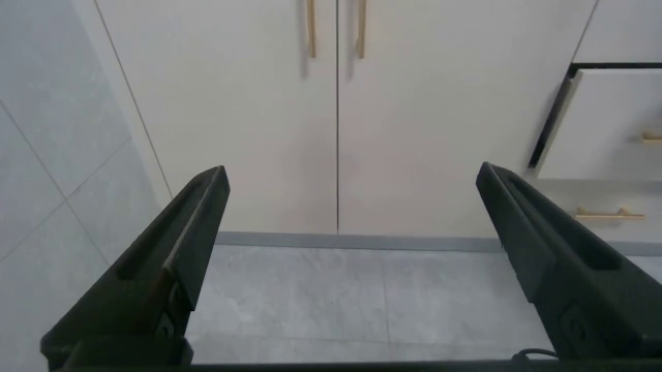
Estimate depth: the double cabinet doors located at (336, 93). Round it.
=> 66 cm
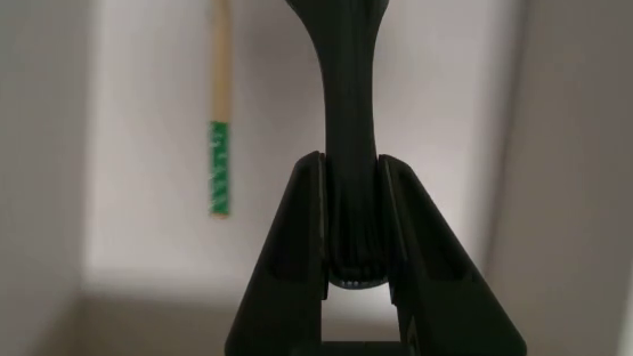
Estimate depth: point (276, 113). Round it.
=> 30 cm
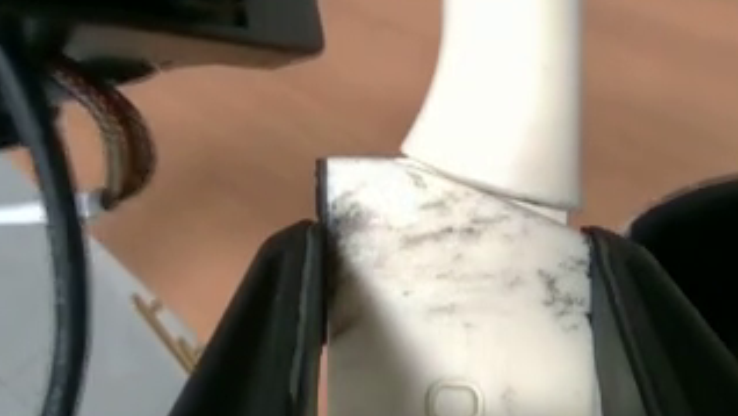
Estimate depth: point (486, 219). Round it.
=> 12 cm
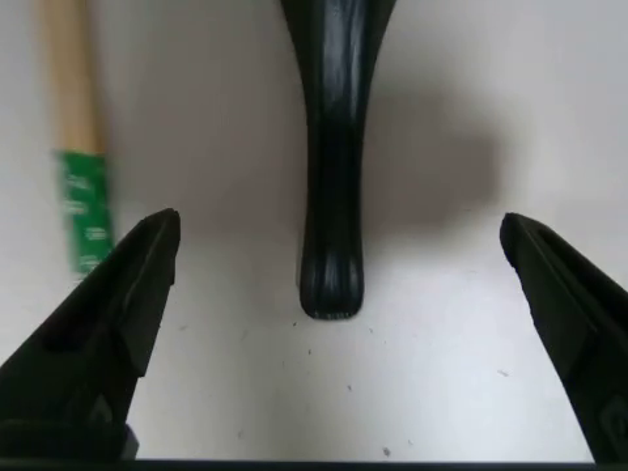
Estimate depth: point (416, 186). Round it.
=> 15 cm
